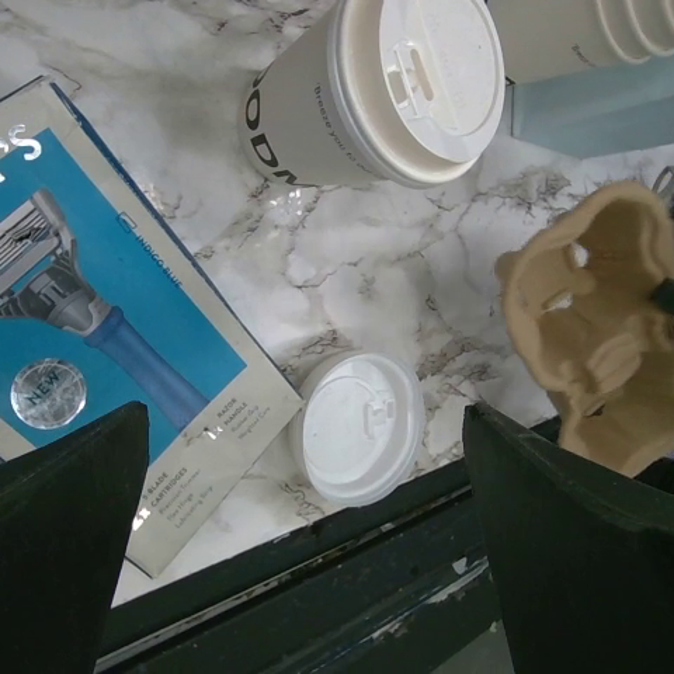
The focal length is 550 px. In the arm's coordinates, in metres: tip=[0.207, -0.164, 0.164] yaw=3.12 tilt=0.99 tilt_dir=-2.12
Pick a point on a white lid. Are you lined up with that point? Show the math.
White lid: at (358, 431)
Spot straight below the gripper: (150, 370)
Error right in the picture ≈ 0.130 m
Error up in the picture ≈ -0.048 m
Picture right, in the arm's axes = (cos(yaw), sin(yaw)) = (cos(3.12), sin(3.12)) = (-1.000, 0.022)
Picture up, in the arm's axes = (-sin(yaw), cos(yaw)) = (-0.022, -1.000)
Move = error right × picture right + error up × picture up = 0.130 × (-1.000, 0.022) + (-0.048) × (-0.022, -1.000) = (-0.129, 0.051) m
Target = tip + move = (0.207, -0.164) + (-0.129, 0.051) = (0.078, -0.113) m
Distance to move = √((-0.129)² + 0.051²) = 0.139 m
Lined up (within 0.02 m)? 0.139 ≥ 0.02, so no
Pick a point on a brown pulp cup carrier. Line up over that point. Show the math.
Brown pulp cup carrier: at (586, 326)
Spot straight below the gripper: (150, 370)
Error right in the picture ≈ 0.233 m
Error up in the picture ≈ 0.016 m
Picture right, in the arm's axes = (cos(yaw), sin(yaw)) = (cos(3.12), sin(3.12)) = (-1.000, 0.022)
Picture up, in the arm's axes = (-sin(yaw), cos(yaw)) = (-0.022, -1.000)
Move = error right × picture right + error up × picture up = 0.233 × (-1.000, 0.022) + 0.016 × (-0.022, -1.000) = (-0.233, -0.011) m
Target = tip + move = (0.207, -0.164) + (-0.233, -0.011) = (-0.026, -0.175) m
Distance to move = √((-0.233)² + (-0.011)²) = 0.233 m
Lined up before moving (within 0.02 m)? 0.233 ≥ 0.02, so no
